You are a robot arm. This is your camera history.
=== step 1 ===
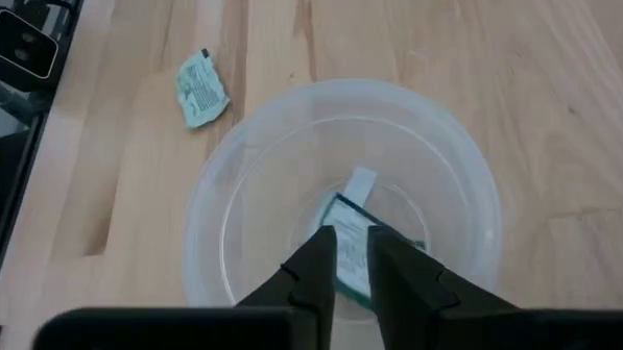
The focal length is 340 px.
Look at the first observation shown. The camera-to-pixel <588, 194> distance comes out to 5.2 inches.
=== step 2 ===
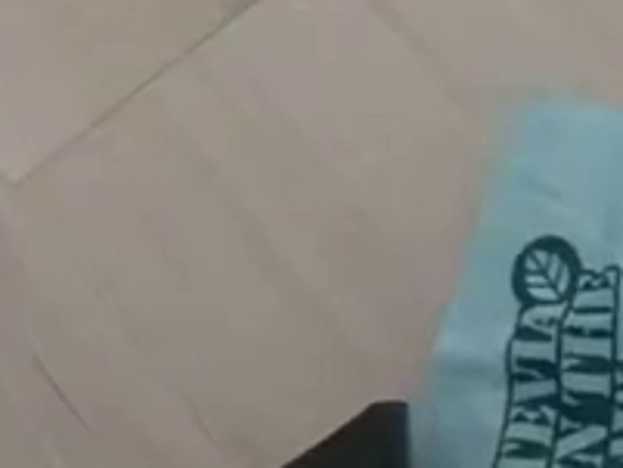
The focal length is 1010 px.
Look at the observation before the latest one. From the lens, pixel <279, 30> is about 8.9 inches away.
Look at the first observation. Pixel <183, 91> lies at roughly 9.2 inches from the camera.
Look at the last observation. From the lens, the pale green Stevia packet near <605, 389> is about 3.9 inches away.
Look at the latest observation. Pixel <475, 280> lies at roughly 4.1 inches from the camera.
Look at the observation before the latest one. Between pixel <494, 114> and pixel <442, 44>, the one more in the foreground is pixel <494, 114>.
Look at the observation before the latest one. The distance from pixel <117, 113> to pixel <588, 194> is 11.4 inches.
